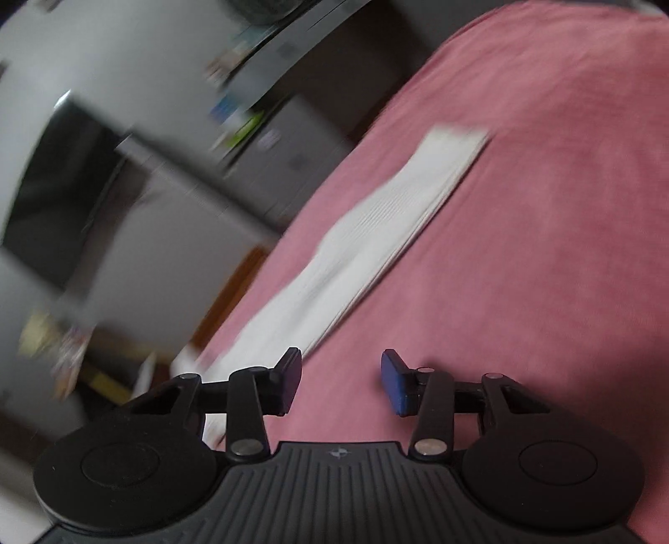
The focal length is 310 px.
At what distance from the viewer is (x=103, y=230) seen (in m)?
1.224

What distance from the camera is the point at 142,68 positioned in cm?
91.2

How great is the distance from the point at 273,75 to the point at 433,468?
3.804 feet

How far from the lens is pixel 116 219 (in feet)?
4.069

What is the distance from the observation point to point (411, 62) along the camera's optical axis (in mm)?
1335

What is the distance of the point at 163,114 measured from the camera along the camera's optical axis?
1.062 metres

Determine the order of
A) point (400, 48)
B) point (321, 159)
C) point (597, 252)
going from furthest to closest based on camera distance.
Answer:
point (400, 48) → point (321, 159) → point (597, 252)

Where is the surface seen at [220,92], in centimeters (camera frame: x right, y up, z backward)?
(-53.0, 85.0, -111.5)

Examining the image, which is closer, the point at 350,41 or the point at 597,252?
the point at 597,252

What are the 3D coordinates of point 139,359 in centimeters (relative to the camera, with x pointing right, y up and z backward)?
(-117.8, -42.9, -153.3)

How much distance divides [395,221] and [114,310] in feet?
5.749

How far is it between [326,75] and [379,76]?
29.8 centimetres

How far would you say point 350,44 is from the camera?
1.218 meters

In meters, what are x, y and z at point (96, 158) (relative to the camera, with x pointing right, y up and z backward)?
(-1.087, 0.568, -0.995)

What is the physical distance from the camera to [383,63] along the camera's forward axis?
1.327 metres

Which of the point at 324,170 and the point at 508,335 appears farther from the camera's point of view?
the point at 324,170

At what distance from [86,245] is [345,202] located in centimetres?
158.1

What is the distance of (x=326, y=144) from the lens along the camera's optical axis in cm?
108.0

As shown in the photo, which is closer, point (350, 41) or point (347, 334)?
point (347, 334)

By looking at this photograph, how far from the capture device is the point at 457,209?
0.223 m

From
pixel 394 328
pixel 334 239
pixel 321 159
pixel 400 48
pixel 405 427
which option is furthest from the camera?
pixel 400 48

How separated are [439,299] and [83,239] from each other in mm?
1601

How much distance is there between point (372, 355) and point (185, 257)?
152.4cm
